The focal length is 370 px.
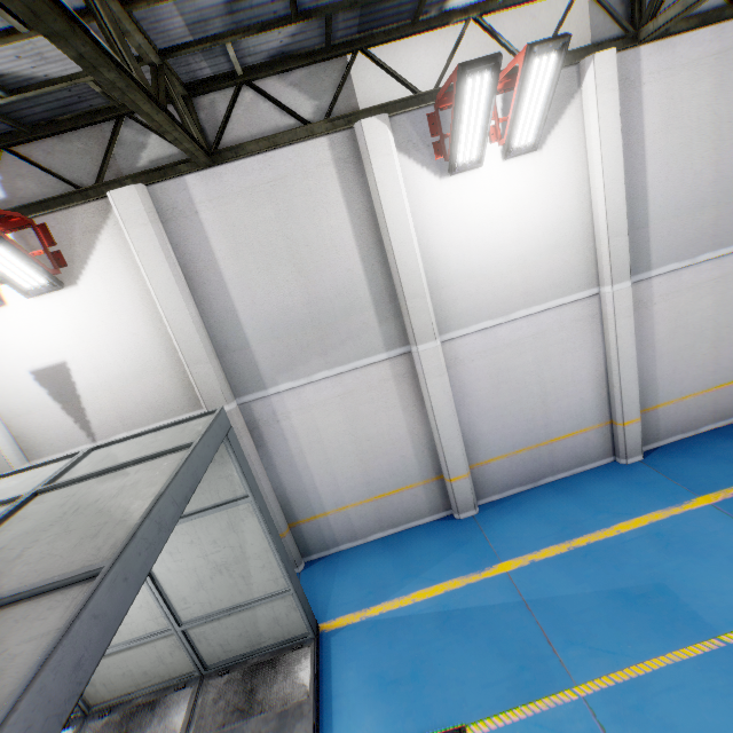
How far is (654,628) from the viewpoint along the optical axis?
522 centimetres

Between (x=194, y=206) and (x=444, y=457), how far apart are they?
6631mm

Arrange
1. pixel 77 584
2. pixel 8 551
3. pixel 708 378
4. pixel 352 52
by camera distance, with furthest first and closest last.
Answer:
pixel 708 378 > pixel 352 52 > pixel 8 551 > pixel 77 584

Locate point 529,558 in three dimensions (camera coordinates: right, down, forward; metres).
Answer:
(3.02, 3.56, 6.79)

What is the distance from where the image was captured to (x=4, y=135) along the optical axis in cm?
556

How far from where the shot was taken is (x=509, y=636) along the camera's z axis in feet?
18.5

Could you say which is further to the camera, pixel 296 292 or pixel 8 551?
pixel 296 292

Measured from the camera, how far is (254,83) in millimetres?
5809

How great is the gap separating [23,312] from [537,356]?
9.51 meters

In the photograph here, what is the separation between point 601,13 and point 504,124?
91.1 inches

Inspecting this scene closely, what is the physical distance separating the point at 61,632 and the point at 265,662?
533 cm

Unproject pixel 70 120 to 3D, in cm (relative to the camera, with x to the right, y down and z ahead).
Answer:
(-453, -376, 561)

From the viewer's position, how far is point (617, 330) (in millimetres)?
7398

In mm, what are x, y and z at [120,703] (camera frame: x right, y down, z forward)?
(-4121, 5658, 6148)

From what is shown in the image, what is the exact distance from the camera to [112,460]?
4.63 m

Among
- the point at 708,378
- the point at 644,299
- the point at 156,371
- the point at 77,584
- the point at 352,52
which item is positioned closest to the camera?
the point at 77,584

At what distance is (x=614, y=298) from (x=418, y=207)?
14.0ft

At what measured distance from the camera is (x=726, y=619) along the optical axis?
509cm

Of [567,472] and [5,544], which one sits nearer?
[5,544]

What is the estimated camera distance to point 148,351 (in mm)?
6645

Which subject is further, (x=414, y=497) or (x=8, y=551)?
(x=414, y=497)

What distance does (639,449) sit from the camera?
27.0ft

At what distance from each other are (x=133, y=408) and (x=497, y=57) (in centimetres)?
814
